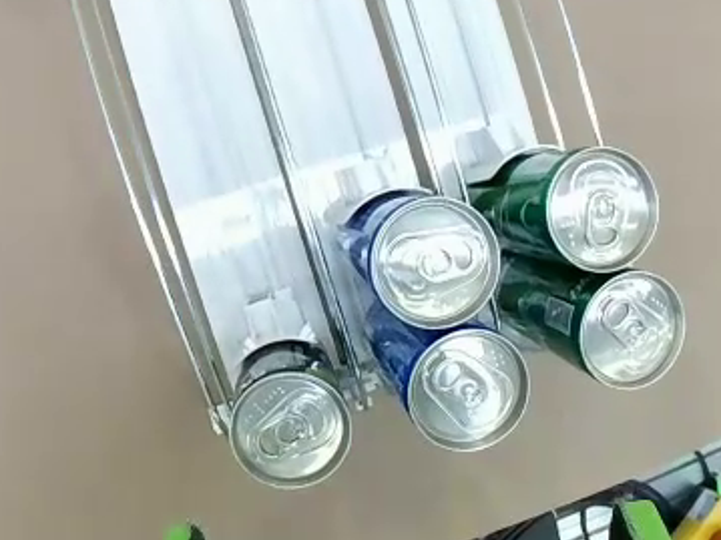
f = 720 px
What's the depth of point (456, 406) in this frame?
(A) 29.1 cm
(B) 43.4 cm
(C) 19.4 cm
A
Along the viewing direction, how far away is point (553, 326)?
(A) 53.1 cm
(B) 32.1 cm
B
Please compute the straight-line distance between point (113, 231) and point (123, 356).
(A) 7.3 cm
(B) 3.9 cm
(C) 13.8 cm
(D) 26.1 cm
A
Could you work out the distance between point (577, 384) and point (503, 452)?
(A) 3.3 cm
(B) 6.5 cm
B
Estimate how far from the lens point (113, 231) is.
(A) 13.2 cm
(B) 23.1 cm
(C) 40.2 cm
C
